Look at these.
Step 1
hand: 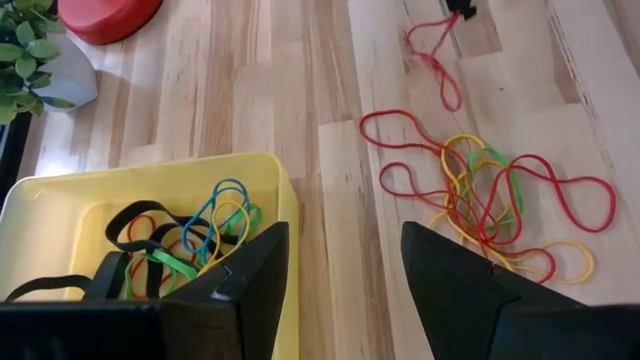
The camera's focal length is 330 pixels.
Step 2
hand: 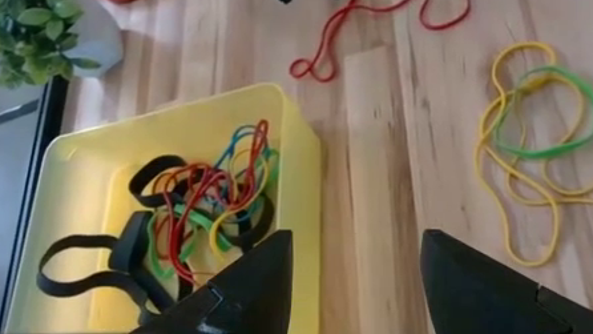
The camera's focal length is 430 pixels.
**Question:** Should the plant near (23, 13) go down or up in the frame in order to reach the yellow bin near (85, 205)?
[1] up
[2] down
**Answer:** [2]

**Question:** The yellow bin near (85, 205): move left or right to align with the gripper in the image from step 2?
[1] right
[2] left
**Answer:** [1]

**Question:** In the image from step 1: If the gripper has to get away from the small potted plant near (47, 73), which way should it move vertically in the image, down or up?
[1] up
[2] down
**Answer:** [2]

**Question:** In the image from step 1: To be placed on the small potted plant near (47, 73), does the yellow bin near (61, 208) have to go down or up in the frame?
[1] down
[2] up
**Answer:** [2]

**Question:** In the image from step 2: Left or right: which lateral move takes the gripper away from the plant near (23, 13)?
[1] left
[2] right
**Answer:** [2]

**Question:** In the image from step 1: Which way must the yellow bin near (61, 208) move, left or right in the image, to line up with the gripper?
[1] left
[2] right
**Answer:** [2]

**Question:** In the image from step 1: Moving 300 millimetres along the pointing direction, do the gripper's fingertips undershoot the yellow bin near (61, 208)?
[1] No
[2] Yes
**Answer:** [1]

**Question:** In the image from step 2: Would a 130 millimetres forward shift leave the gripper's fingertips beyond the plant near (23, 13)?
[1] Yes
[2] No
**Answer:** [2]

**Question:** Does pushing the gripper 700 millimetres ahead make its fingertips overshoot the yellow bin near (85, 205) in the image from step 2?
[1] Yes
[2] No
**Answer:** [1]

